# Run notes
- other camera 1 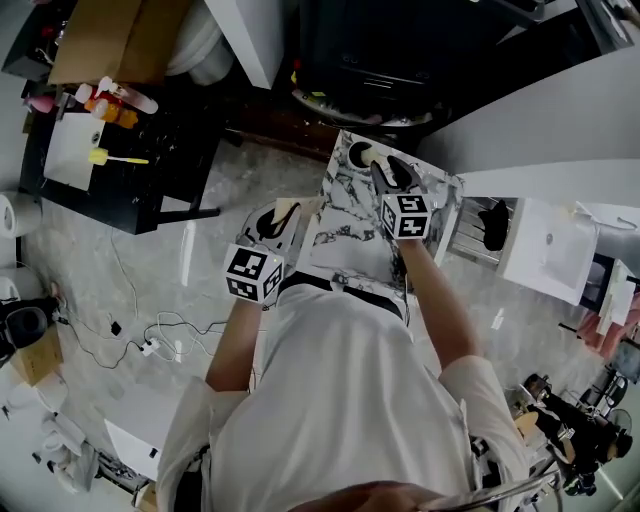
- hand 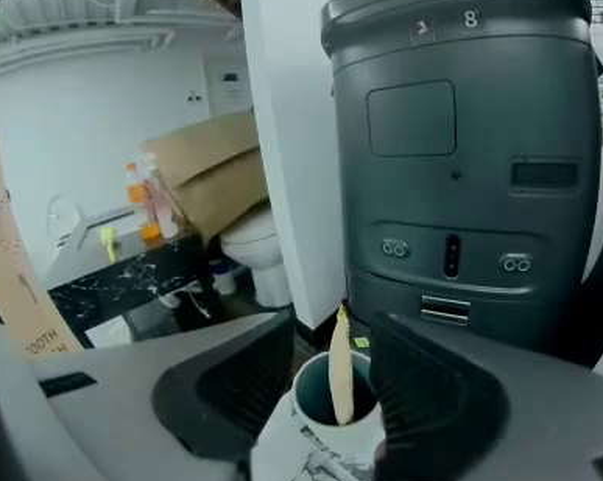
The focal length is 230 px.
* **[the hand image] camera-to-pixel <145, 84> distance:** 2.354 m
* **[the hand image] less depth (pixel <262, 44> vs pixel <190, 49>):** pixel <262, 44>
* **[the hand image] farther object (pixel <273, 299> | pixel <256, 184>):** pixel <273, 299>
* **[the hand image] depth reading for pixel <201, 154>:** 0.889 m
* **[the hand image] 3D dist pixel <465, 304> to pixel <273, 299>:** 0.916 m
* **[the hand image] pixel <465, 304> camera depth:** 0.412 m
